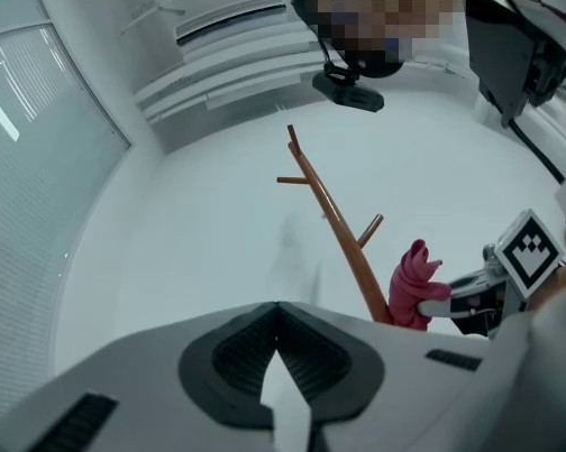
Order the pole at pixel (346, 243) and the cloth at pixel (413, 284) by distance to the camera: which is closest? The cloth is closer to the camera.
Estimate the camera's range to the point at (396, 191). It's about 23.7 inches away.
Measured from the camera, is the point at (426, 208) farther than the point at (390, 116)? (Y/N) N
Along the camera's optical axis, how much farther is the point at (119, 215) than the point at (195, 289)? About 5.1 inches.
